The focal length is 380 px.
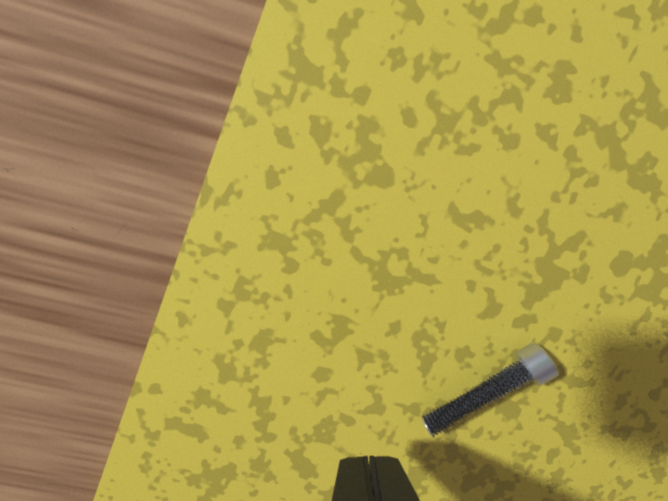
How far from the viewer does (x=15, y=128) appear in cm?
10.9

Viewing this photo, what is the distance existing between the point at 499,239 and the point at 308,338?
7.0 cm

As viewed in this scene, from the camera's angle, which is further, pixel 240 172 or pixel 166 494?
pixel 166 494

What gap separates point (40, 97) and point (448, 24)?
117mm

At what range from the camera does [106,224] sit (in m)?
0.117

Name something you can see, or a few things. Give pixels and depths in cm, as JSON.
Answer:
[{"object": "bolt", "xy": [502, 383], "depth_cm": 12.6}]

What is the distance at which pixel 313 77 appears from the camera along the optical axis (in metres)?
0.108

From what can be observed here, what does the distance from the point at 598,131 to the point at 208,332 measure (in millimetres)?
137

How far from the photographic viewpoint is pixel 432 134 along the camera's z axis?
11.3cm

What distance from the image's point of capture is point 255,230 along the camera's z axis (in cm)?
11.8

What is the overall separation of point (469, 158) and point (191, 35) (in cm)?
8.7

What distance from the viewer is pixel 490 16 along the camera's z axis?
0.349 ft

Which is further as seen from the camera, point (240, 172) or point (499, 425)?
point (499, 425)

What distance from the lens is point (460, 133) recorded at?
11.4cm

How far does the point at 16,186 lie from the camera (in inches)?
4.46

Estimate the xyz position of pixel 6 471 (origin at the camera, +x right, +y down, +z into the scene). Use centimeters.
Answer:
(-11.7, 7.9, 13.6)

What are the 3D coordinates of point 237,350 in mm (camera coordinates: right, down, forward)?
(-32, 33, 127)
